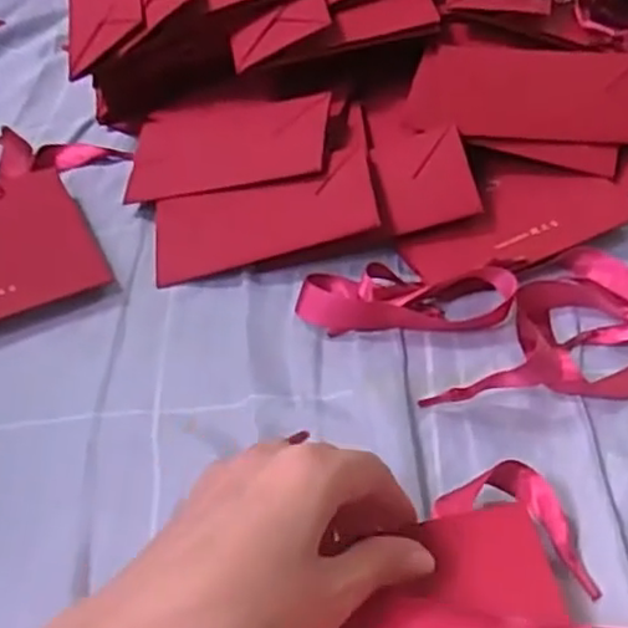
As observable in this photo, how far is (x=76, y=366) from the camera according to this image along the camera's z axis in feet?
1.459

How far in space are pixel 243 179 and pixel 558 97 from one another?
210 mm

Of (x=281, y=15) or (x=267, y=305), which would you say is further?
(x=281, y=15)

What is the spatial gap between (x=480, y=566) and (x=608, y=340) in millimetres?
169

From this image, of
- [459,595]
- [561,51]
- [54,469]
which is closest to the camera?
[459,595]

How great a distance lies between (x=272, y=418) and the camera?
39.8 cm

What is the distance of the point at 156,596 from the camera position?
0.721 ft

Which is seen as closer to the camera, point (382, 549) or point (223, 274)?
point (382, 549)

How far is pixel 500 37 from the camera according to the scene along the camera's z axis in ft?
1.815

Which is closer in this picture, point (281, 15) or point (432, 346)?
point (432, 346)

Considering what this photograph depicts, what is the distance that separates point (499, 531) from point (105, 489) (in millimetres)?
185

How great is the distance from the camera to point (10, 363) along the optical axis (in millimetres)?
454

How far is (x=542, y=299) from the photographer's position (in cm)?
44.4

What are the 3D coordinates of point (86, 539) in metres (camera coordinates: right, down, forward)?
(-0.101, 0.100, 0.354)

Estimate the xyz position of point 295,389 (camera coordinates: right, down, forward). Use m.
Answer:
(-0.009, 0.040, 0.413)

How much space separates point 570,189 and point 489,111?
0.237 feet

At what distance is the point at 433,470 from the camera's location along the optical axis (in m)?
0.364

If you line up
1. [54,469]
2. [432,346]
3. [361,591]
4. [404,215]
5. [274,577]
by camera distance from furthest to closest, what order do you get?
[404,215], [432,346], [54,469], [361,591], [274,577]

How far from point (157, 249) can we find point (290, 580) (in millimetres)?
314

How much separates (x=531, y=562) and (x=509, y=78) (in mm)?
337

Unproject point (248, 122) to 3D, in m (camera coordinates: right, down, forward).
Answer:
(-0.042, -0.125, 0.541)

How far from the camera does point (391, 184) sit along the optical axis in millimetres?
497

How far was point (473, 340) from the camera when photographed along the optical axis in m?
0.430
